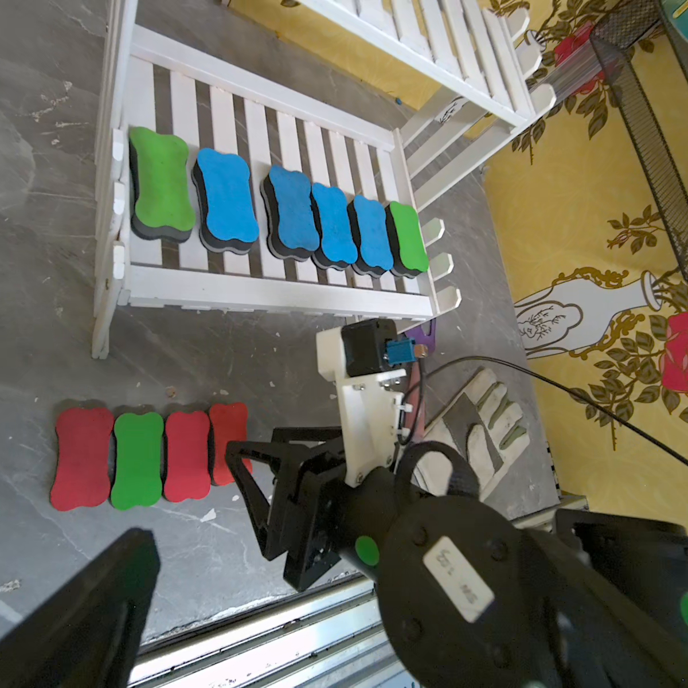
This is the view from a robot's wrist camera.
How far away from the viewer does the outermost red eraser near [85, 426] sit? (in cm) Use a full sentence.
The range from the camera to the outermost red eraser near [85, 426] is 30.7 cm.
how far the green eraser near [157, 153] from gripper fingers
(in cm) Use a full sentence.
Measured from the fingertips, the green eraser near [157, 153] is 25.9 cm away.
to reach the outermost red eraser near [85, 426] do the jaws go right?
no
